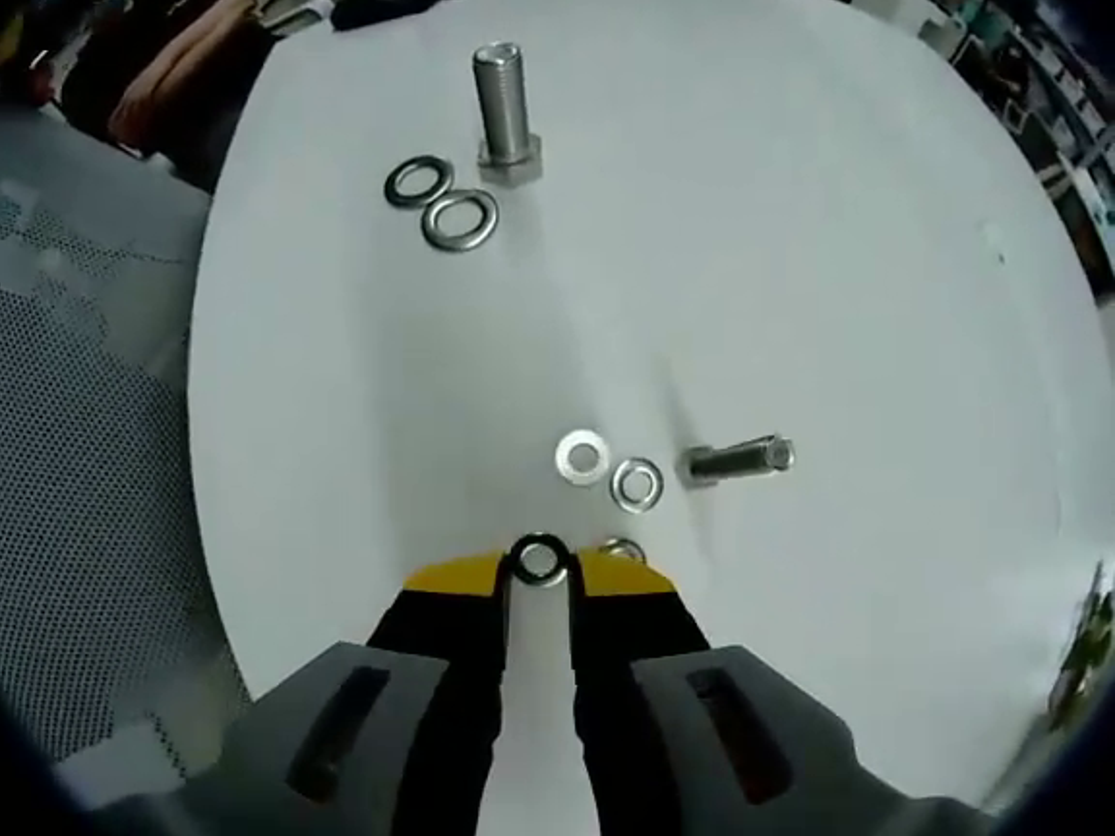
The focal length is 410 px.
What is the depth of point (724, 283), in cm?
16.0
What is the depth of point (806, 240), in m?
0.164
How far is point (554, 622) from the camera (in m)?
0.129
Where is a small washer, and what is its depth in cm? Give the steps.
Location: (635, 467)
Edge pixels: (622, 506), (651, 462)
Size in pixels = √((651 − 622)² + (506 − 462)²) = 53 px
Physical size ≈ 1.9 cm
Distance from the camera = focal length × physical size ÷ size in pixels = 410 × 1.9 ÷ 53 = 14.7 cm
